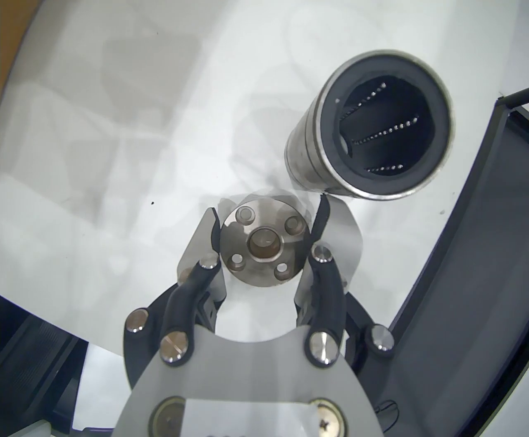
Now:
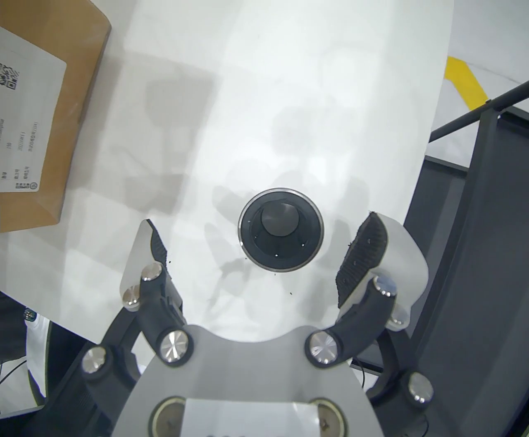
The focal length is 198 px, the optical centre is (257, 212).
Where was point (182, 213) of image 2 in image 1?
[177, 131]
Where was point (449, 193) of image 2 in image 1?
hidden
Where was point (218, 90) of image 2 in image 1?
out of view
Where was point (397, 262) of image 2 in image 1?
moved
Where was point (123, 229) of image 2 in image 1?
[82, 147]
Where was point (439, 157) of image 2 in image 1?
hidden
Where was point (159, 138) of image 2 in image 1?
[157, 18]
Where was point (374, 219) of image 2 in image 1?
on the gripper
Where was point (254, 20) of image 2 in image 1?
out of view
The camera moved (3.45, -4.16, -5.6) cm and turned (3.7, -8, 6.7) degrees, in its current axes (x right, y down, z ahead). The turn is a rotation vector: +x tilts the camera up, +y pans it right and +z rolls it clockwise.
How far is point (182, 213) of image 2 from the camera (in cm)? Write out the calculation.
Match in image 1: (177, 131)
Lens distortion: small
Corrected for the turn = (177, 131) rotated by (-3.7, 8, -6.7) degrees = (202, 156)
Disparity in y = 156 - 213 = -57 px
Pixels from centre = 156 - 212 = -56 px
Depth = (focal length * move down - pixels from centre * move ahead) / disparity = (198 * (-4.16) - (-56) * (-5.6)) / (-57) = (-823.68 - 313.6) / (-57) = -1137.28 / (-57) = 20.0 cm
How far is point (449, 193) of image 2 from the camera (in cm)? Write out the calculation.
Match in image 1: hidden, so can't triangulate
Depth by eye: about 63.4 cm
